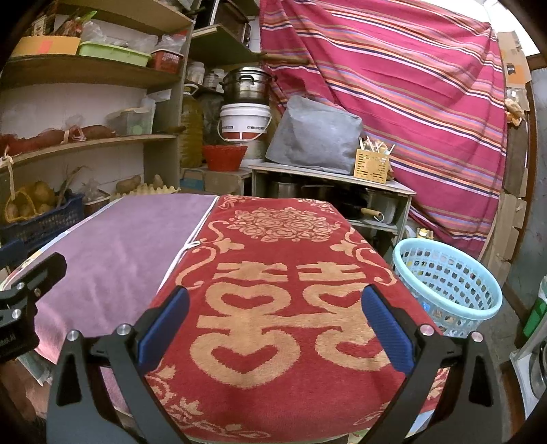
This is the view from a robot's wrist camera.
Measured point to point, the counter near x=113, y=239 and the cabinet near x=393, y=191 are 963 millimetres apart.
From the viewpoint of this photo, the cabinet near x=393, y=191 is 790 millimetres away.
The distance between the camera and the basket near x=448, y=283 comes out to 346 millimetres.
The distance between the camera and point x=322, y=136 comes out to 898 millimetres.
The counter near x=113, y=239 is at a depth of 326 millimetres.
